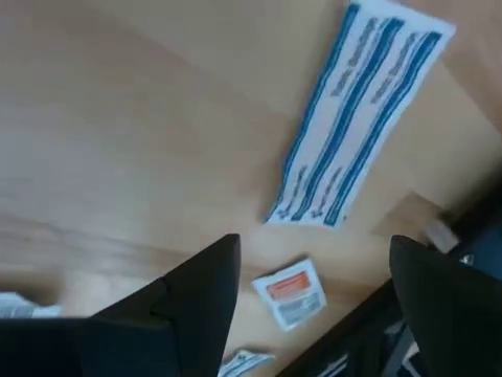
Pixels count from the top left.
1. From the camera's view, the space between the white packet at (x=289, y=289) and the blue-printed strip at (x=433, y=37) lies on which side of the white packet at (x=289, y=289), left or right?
Right
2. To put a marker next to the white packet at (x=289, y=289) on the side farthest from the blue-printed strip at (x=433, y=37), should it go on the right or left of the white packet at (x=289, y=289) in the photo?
Left
